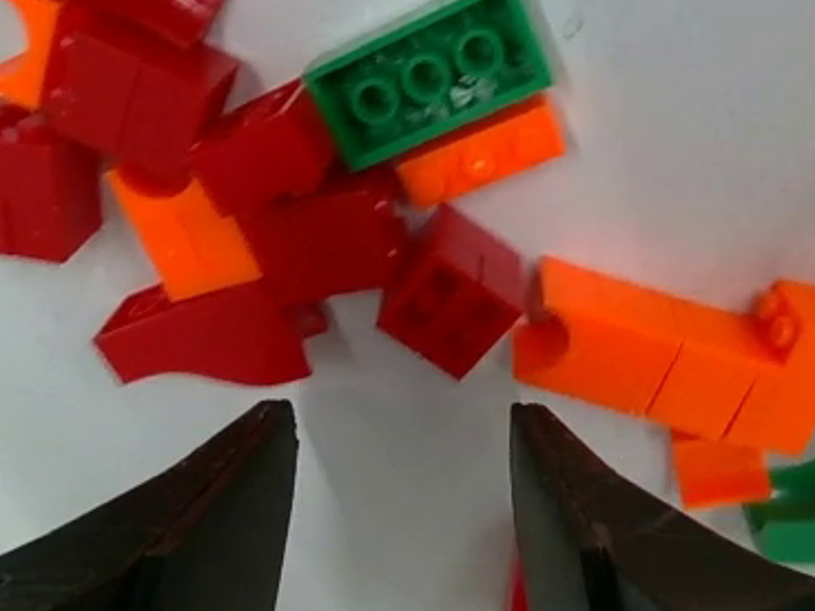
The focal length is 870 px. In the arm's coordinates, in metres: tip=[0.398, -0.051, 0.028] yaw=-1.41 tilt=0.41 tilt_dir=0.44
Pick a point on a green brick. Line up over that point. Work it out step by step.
Green brick: pixel (463, 60)
Going straight down, the gripper lands at: (403, 392)
Error right in the image ≈ 0.011 m
Error up in the image ≈ 0.061 m
Image right, in the arm's axes = (cos(yaw), sin(yaw)) = (cos(-1.41), sin(-1.41)) = (0.160, -0.987)
Image up, in the arm's axes = (-sin(yaw), cos(yaw)) = (0.987, 0.160)
Move = error right × image right + error up × image up = 0.011 × (0.160, -0.987) + 0.061 × (0.987, 0.160) = (0.062, -0.001) m
Target = tip + move = (0.398, -0.051) + (0.062, -0.001) = (0.460, -0.052) m
Distance to move = √(0.062² + (-0.001)²) = 0.062 m
Lined up before moving (within 0.02 m)? 0.062 ≥ 0.02, so no
